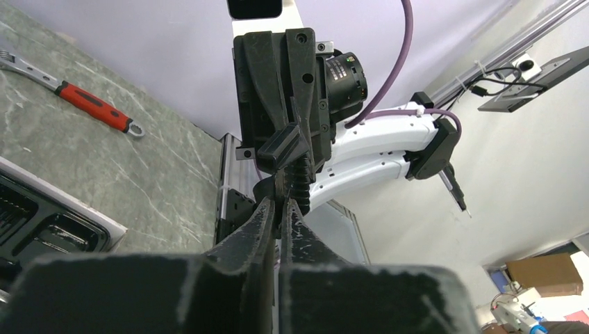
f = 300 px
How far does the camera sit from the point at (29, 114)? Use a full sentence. Along the camera's viewing axis, the point at (29, 114) is 39.5 cm out.
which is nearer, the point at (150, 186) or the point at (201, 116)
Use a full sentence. In the depth comparison of the point at (150, 186) and the point at (201, 116), the closer one is the point at (150, 186).
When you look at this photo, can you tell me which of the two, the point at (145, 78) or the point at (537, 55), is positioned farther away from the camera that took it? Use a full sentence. Of the point at (145, 78) and the point at (537, 55), the more remote from the camera is the point at (537, 55).
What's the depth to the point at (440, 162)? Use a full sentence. The range from the camera to the point at (440, 162) is 47.9 cm.
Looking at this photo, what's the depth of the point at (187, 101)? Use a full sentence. The range from the camera to the point at (187, 101) is 68.0 cm.
